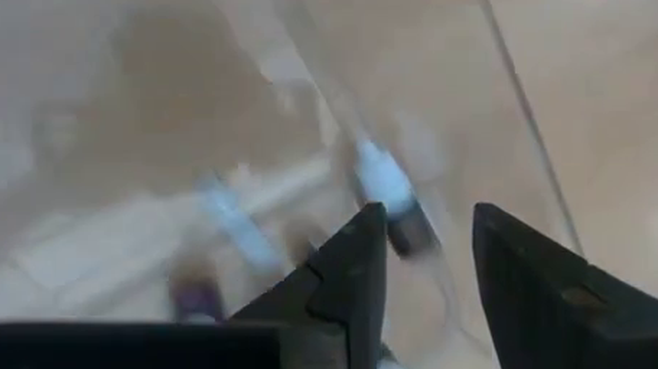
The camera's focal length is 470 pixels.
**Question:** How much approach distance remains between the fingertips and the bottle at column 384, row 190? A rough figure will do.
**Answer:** 2 inches

